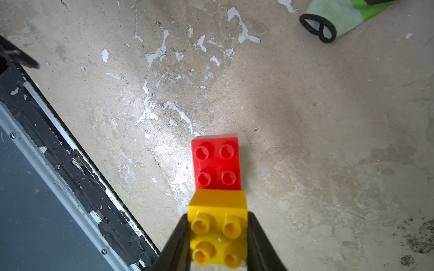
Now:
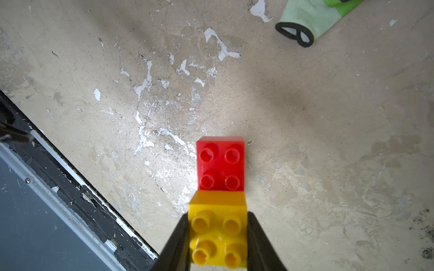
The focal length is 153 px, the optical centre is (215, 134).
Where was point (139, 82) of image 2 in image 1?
[152, 50]
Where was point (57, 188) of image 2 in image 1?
[45, 148]
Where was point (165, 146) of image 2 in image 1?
[170, 121]
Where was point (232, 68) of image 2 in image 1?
[250, 53]
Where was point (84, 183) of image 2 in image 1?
[76, 148]
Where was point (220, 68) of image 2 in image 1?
[238, 51]
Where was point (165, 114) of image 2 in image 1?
[175, 88]
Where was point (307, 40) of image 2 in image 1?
[329, 36]
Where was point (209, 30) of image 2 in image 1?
[233, 9]
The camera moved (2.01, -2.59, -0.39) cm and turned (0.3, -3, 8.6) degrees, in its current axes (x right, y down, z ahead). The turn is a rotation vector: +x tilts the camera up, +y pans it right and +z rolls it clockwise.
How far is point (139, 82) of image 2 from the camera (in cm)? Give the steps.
In image 1: (152, 50)
Lens distortion: small, but non-square pixels can throw off triangulation
Depth by eye ≈ 23.8 cm
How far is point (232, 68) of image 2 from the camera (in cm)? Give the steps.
In image 1: (250, 53)
Lens distortion: small, but non-square pixels can throw off triangulation
Depth by eye ≈ 21.9 cm
